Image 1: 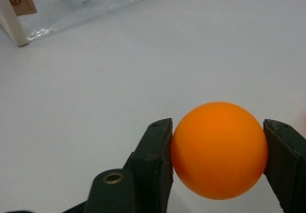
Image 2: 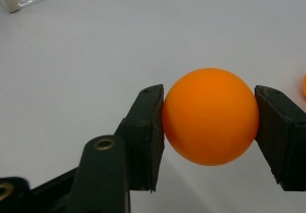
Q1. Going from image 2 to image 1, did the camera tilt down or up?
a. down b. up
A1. b. up

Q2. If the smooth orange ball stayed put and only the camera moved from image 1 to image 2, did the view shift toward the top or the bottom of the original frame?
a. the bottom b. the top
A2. a. the bottom

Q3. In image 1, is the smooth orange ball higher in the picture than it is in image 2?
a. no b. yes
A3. a. no

